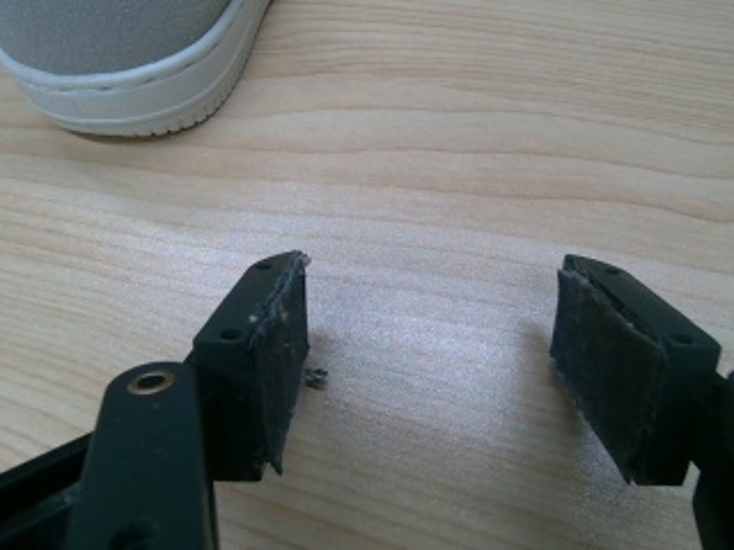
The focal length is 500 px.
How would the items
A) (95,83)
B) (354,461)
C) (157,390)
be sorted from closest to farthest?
(157,390) < (354,461) < (95,83)

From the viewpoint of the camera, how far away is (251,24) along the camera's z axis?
14.8 cm

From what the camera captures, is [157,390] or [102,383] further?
[102,383]

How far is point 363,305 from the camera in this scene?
0.372 feet

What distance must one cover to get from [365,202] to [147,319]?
58 millimetres

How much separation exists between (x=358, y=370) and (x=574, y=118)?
96mm

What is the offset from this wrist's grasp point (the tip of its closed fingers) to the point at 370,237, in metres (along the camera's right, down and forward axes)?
(-0.013, -0.016, 0.011)

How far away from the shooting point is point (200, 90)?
0.133 m

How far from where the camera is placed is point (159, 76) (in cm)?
12.3

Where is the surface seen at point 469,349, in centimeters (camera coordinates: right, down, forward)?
(2.2, 1.6, 10.7)

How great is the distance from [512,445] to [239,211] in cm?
8.4

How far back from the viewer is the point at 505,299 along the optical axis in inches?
4.44

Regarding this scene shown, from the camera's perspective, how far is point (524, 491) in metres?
0.093

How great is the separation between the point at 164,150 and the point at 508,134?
0.311ft

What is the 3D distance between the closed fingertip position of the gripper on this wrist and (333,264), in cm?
2.5

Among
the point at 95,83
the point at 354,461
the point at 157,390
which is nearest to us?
the point at 157,390

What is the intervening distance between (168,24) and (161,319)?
0.225ft

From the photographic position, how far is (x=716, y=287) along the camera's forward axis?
0.112 meters

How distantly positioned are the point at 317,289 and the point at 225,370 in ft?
0.167

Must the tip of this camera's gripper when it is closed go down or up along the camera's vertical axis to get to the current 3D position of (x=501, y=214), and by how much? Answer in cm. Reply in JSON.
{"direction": "up", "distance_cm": 2.2}

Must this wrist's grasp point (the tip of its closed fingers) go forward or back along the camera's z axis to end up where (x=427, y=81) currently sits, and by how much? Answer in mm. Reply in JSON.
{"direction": "forward", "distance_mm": 37}

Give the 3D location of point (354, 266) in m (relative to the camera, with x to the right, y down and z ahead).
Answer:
(-0.003, -0.002, 0.118)

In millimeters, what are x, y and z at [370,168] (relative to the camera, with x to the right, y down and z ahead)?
(1, -28, 133)

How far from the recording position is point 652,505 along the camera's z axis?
9.1 centimetres

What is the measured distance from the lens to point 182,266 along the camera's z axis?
0.394 ft

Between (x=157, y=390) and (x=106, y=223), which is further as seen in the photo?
(x=106, y=223)

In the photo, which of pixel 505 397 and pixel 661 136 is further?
pixel 661 136
